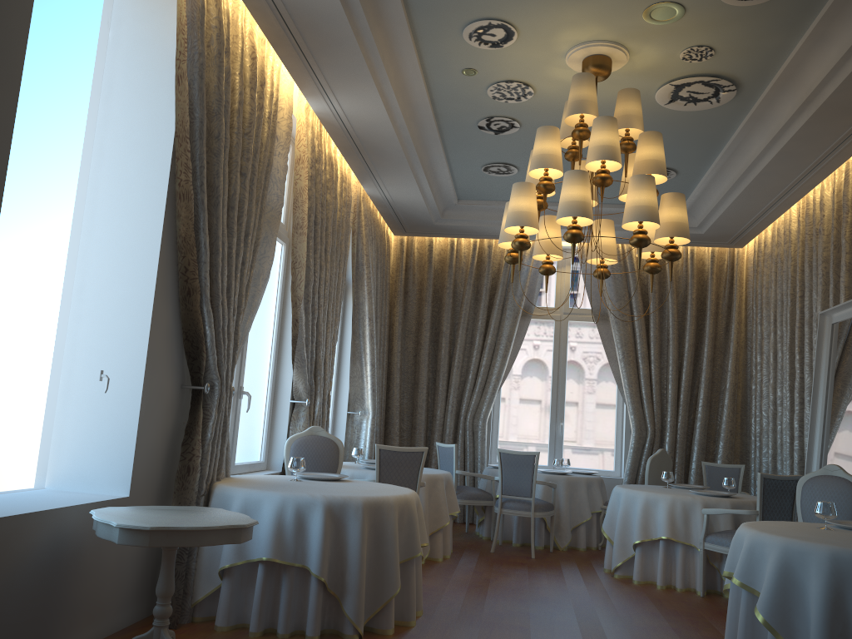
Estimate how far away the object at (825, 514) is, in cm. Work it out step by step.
Opposite edges: (825, 501), (825, 530)
Physical span ≈ 17.9 cm
Span in pixels = 530 − 501 = 29 px
Focal length ≈ 740 px
Distance = focal length × physical span ÷ span in pixels = 740 × 17.9 ÷ 29 = 456.8 cm
